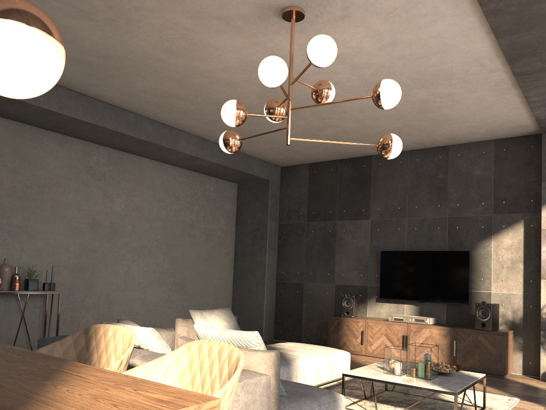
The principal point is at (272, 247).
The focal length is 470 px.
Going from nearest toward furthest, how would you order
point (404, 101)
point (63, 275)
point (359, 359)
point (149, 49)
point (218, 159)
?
point (149, 49), point (404, 101), point (63, 275), point (359, 359), point (218, 159)

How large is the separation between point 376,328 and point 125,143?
4212 millimetres

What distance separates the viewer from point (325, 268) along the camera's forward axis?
770cm

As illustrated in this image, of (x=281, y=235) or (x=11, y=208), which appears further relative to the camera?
(x=281, y=235)

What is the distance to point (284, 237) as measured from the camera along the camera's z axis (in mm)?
8230

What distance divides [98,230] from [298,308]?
346cm

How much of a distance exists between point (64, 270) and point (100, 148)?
170cm

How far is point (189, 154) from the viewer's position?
661 cm

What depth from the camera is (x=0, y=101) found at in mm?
4787

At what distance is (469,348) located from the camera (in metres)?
5.80

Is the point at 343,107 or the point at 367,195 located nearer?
the point at 343,107

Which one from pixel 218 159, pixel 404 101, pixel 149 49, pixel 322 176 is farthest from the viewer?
pixel 322 176

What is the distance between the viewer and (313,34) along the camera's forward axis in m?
3.80

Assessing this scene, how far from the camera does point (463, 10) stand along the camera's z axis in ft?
11.1

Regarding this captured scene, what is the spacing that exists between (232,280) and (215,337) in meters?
5.62

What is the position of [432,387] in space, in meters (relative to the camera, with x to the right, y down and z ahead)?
(1.19, 1.04, 3.52)

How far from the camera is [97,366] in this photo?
2.18 m

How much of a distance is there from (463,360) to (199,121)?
449 cm

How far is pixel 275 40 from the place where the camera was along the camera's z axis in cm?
393

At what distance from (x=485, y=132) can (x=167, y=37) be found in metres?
4.19

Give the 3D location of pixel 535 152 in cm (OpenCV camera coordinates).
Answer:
(334, -121, 600)

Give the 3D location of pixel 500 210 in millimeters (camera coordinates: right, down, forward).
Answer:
(2998, -494, 6193)

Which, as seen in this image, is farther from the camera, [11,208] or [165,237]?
[165,237]
